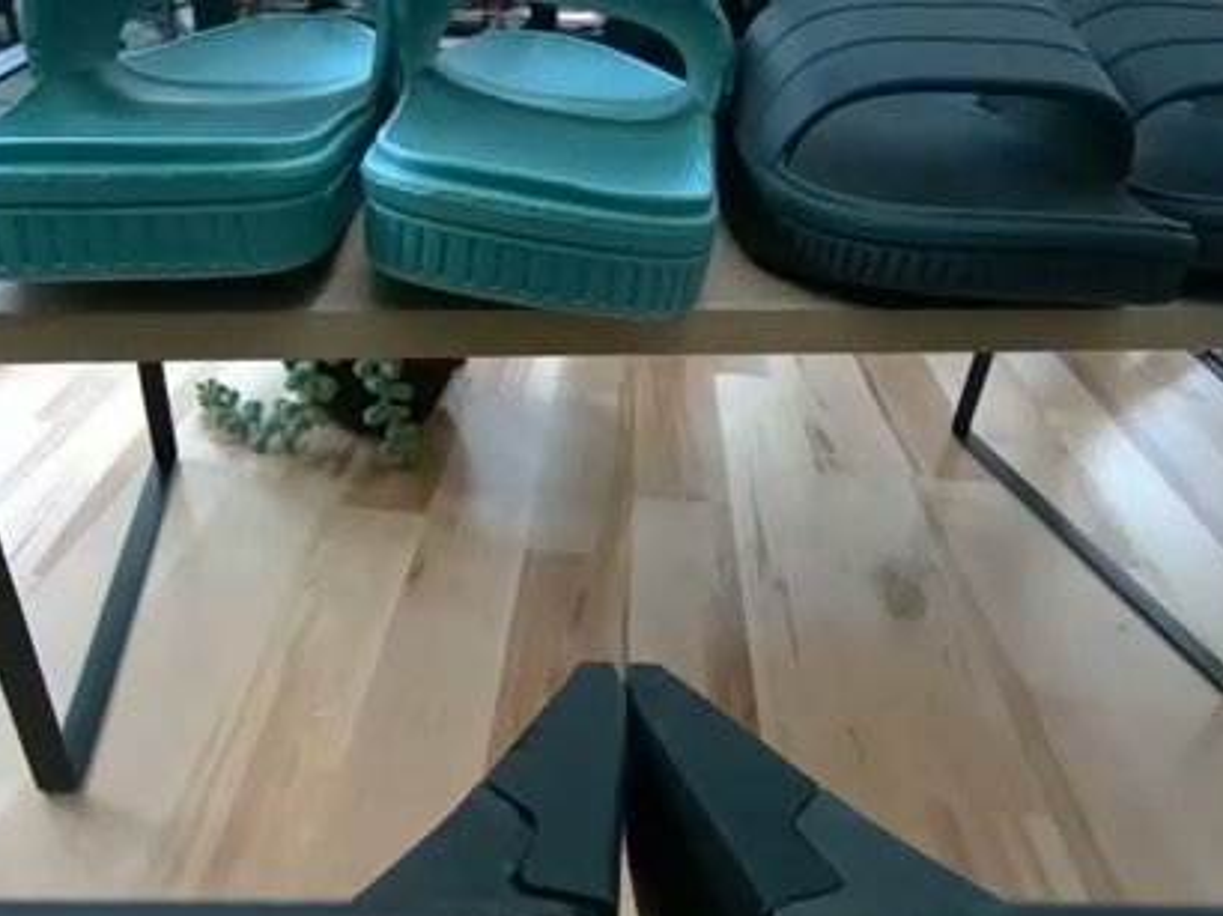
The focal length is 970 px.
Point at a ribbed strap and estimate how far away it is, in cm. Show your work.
Position in the image: (836, 55)
Opposite edges: (742, 76), (1111, 88)
Size in pixels = sqrt((1111 - 742)**2 + (88 - 76)**2) = 369 px
Physical size ~ 9.4 cm
Depth = focal length * physical size / size in pixels = 970 * 9.4 / 369 = 24.7 cm
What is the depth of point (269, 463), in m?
0.44
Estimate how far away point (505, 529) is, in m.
0.41
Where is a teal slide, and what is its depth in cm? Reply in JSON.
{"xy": [538, 162], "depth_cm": 20.4}
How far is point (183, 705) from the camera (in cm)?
31.7
